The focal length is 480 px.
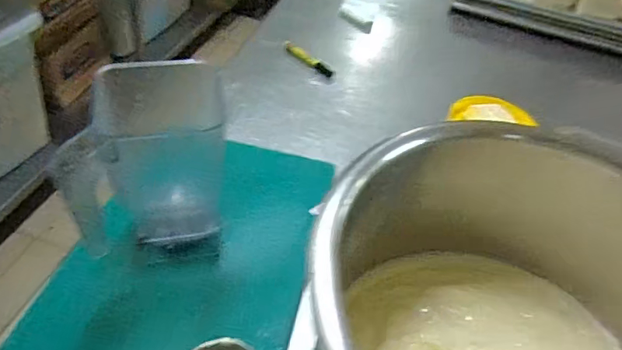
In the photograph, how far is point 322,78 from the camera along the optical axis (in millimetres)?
1014

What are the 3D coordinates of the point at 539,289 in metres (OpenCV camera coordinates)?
(0.245, 0.122, 0.513)

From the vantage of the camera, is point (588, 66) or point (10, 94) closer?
point (588, 66)

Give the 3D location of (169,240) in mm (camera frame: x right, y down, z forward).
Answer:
(-181, 84, 614)

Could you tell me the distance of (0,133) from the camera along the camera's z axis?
4.952ft

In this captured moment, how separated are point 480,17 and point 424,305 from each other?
106.4cm

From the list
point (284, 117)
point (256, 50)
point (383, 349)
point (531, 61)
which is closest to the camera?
point (383, 349)

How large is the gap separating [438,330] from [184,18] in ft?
7.299

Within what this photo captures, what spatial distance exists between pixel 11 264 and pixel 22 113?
18.99 inches

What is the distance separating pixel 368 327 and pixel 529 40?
1141mm

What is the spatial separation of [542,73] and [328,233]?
4.087ft

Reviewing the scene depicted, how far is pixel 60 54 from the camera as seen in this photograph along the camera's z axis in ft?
5.787

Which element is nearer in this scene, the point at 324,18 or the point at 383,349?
the point at 383,349

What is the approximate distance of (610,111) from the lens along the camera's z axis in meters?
1.300

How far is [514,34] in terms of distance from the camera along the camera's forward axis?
4.327ft

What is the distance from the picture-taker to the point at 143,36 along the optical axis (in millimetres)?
2116

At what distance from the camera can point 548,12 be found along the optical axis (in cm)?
125.2

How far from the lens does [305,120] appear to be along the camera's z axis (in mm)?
914

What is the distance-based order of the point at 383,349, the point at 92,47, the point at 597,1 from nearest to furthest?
the point at 383,349
the point at 597,1
the point at 92,47

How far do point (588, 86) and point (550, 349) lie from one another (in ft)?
3.561

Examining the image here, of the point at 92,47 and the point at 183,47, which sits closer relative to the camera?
the point at 92,47

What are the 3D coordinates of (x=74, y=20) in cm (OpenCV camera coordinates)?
(-86.7, -56.5, 175.9)

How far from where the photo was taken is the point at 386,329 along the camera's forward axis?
0.458 meters
